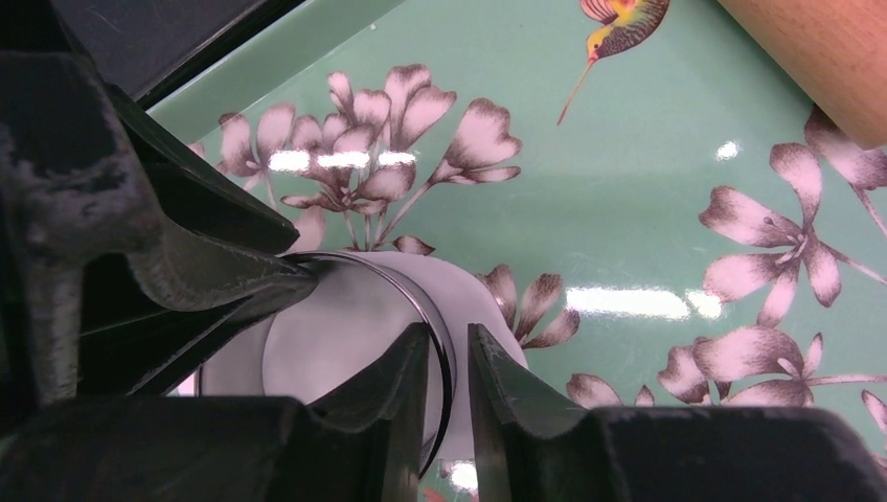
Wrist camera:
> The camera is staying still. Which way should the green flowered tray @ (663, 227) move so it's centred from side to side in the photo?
left
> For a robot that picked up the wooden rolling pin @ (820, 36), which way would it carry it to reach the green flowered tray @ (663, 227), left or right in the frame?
left
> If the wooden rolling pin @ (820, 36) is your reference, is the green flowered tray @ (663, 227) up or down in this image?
down
